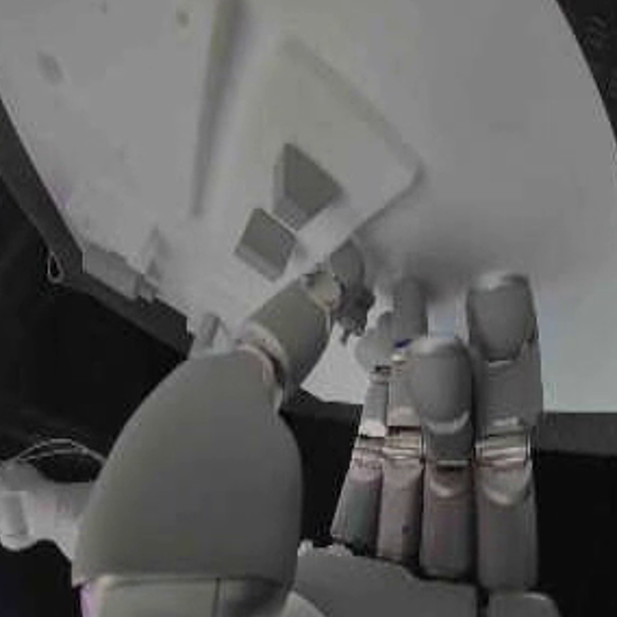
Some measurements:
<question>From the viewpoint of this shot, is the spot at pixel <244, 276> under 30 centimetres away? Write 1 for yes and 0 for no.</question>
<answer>1</answer>
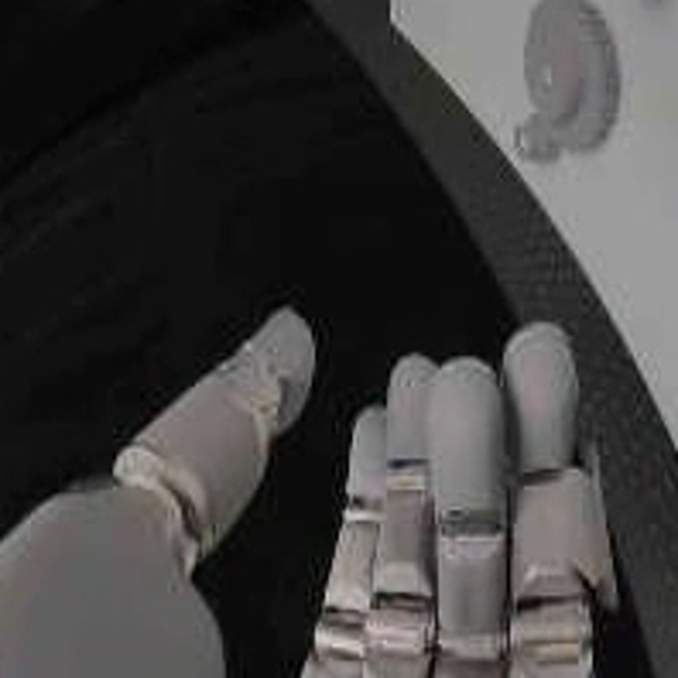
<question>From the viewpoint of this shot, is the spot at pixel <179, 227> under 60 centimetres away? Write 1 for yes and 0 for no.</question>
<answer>0</answer>
